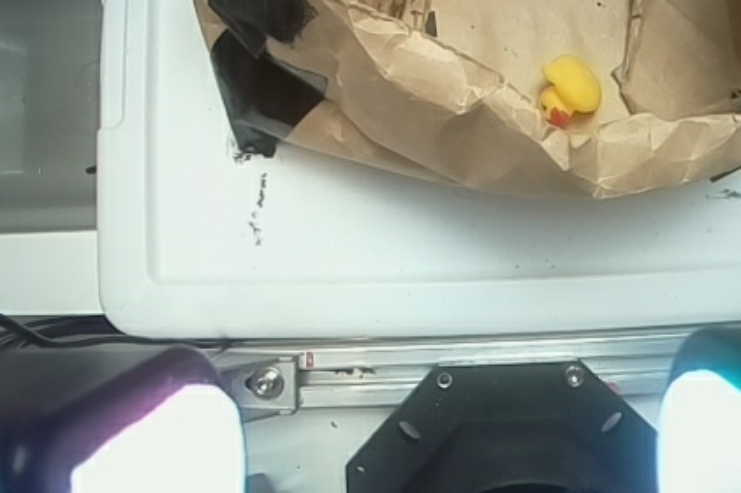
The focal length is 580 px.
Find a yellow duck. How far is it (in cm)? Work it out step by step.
Pixel: (572, 94)
Edges: (552, 61), (578, 111)
Apparent size = √((578 - 552)² + (111 - 61)²) = 56 px
True size ≈ 2.9 cm
Depth = focal length · true size / apparent size = 580 · 2.9 / 56 = 30.0 cm
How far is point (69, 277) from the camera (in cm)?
29.9
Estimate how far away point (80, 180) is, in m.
0.30
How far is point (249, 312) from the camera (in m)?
0.29
